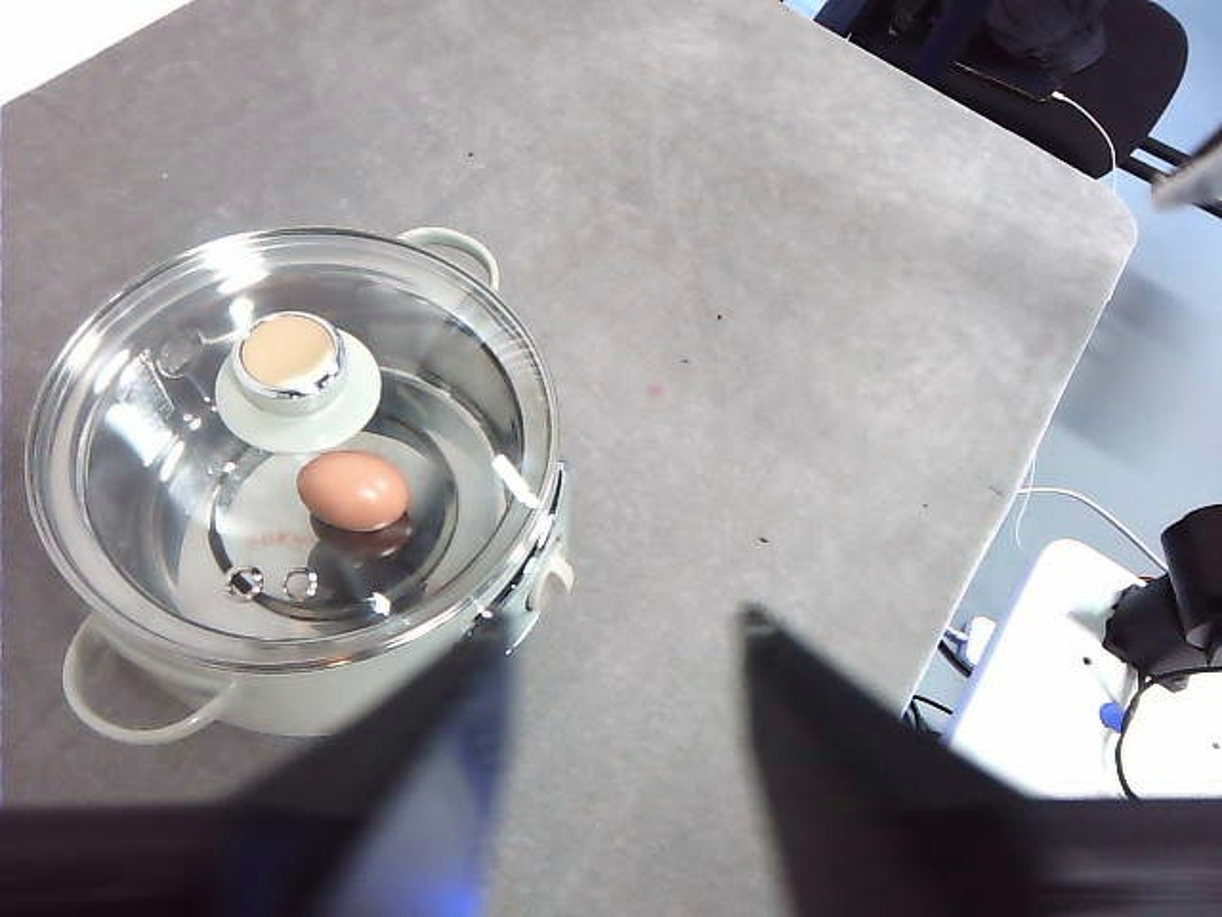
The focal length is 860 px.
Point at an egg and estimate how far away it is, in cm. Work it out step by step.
Location: (354, 491)
Opposite edges: (298, 490), (409, 490)
Size in the image = 409 − 298 = 111 px
Real size ≈ 6.0 cm
Depth = focal length × real size ÷ size in the image = 860 × 6.0 ÷ 111 = 46.5 cm
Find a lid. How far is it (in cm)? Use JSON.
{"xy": [333, 339], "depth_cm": 38.0}
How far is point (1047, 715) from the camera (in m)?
0.55
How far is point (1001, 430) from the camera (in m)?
0.65
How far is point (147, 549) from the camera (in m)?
0.42
